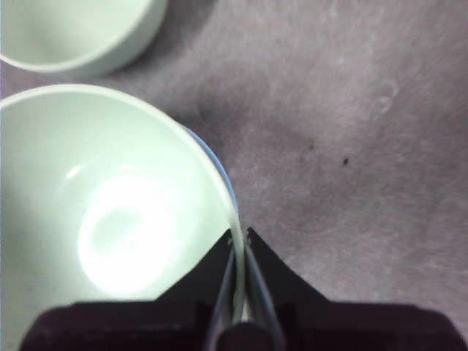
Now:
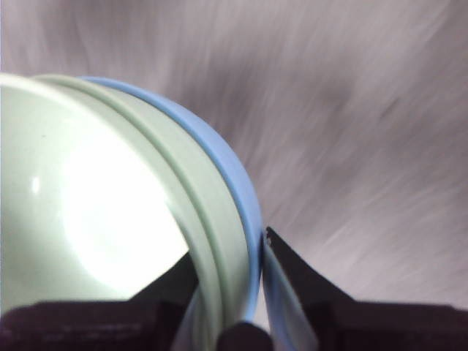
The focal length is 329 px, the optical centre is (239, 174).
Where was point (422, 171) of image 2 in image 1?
[370, 218]
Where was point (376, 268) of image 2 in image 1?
hidden
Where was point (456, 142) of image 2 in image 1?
[400, 199]
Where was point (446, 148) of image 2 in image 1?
[392, 202]
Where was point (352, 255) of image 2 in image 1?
hidden
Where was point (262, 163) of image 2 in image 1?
[237, 185]
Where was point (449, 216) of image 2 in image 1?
[386, 260]
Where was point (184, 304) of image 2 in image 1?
on the gripper
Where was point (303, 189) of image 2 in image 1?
[269, 215]
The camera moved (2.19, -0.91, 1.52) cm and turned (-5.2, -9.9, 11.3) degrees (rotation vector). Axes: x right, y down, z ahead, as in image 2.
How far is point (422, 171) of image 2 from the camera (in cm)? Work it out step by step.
Match in image 1: (370, 218)
Lens distortion: small
Corrected for the turn = (370, 218) rotated by (5.2, 9.9, -11.3) degrees = (444, 156)
Parallax in x = 444 - 422 = 22 px
Pixels from centre = 444 - 239 = 205 px
Depth = (focal length * move right - pixels from centre * move ahead) / parallax = (329 * 2.19 - 205 * 1.52) / 22 = (720.51 - 311.6) / 22 = 408.91 / 22 = 18.6 cm
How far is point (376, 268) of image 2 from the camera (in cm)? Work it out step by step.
Match in image 1: hidden, so can't triangulate
Estimated depth ≈ 18.7 cm
